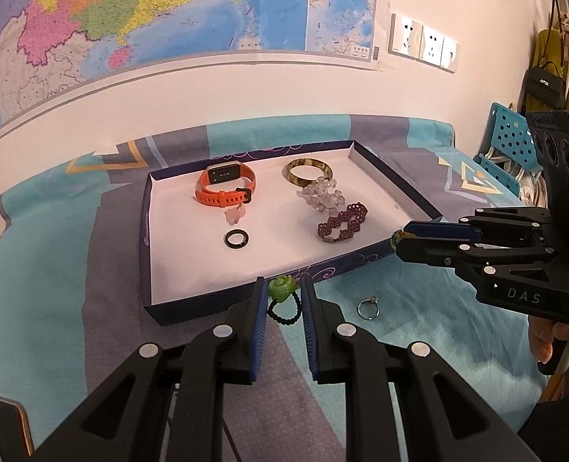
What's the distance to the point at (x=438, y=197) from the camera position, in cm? It's roughly 31.0 centimetres from the lens.
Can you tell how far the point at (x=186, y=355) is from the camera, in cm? I'd say 6.6 centimetres.
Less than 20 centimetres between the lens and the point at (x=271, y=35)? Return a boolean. false
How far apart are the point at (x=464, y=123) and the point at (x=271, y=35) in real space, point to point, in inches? 25.2 inches
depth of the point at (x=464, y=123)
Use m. About 0.548 metres from the camera.
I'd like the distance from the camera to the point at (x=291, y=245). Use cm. Close to 23.1 centimetres.
